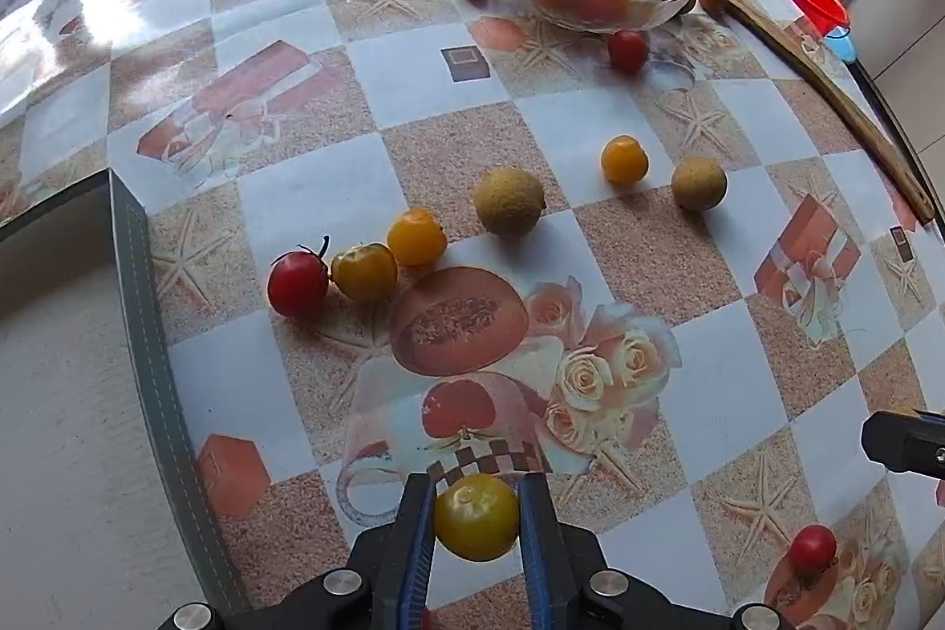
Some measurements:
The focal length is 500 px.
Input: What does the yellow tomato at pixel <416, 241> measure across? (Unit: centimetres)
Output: 2.0
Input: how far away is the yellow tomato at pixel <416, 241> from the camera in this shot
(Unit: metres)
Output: 0.175
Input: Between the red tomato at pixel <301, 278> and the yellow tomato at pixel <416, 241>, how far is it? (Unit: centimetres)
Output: 4.4
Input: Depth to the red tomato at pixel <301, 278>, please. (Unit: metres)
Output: 0.164
